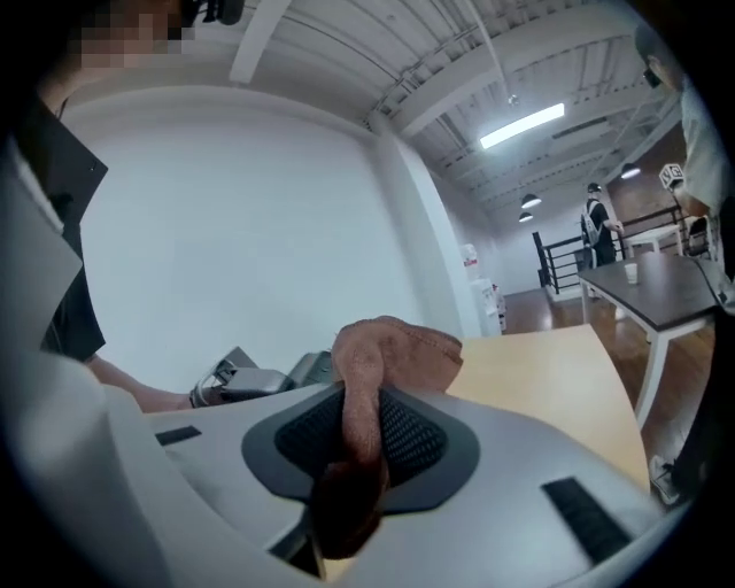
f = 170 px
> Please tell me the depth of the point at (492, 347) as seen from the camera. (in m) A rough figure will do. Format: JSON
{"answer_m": 0.58}
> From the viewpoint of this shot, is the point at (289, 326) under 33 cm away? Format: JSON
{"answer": false}
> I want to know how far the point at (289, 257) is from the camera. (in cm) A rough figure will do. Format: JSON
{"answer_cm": 76}
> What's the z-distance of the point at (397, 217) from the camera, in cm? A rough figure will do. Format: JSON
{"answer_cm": 142}
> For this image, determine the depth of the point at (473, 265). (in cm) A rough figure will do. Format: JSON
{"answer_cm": 178}
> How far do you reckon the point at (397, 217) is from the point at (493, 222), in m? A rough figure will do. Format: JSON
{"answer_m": 4.36}
